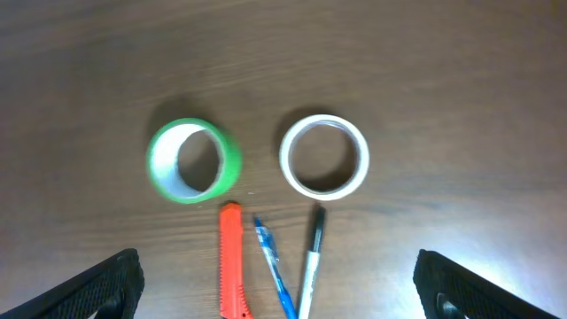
With respect to the gripper tips, the lateral displacement of the green tape near (168, 140) is 12.7 centimetres to the left.
The distance between the lens and the green tape near (168, 140) is 32.2 centimetres.
